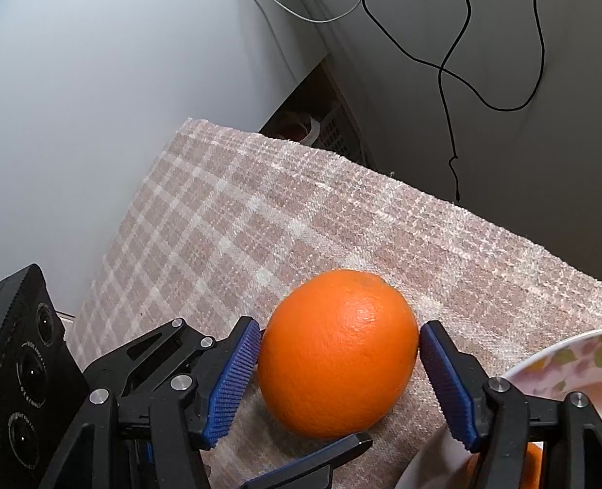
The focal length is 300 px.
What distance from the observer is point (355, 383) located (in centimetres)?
9.5

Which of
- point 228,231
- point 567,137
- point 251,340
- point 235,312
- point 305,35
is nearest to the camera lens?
point 251,340

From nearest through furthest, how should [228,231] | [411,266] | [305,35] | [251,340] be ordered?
[251,340] < [411,266] < [228,231] < [305,35]

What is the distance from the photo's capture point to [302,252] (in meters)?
0.188

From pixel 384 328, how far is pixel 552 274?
0.101m

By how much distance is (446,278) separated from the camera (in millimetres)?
141

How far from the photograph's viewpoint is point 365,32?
369mm

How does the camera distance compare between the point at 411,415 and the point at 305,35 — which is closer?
the point at 411,415

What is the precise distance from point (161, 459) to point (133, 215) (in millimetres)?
332

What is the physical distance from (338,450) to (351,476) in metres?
0.057

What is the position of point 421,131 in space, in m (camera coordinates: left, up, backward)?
(-0.229, 0.222, -0.520)

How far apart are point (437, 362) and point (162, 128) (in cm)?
40.5

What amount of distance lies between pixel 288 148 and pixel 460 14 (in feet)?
0.905

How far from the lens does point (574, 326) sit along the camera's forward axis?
0.319ft

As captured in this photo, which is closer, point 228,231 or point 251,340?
point 251,340

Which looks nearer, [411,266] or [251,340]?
[251,340]

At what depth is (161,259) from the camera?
25.9 cm

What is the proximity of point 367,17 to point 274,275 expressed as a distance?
39.5cm

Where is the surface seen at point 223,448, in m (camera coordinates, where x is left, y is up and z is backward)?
(0.057, -0.137, -0.164)

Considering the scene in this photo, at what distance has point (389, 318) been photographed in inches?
3.98

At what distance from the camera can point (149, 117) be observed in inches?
13.07

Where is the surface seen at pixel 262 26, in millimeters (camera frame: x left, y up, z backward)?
(70, 334, -370)

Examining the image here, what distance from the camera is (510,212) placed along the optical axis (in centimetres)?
52.3
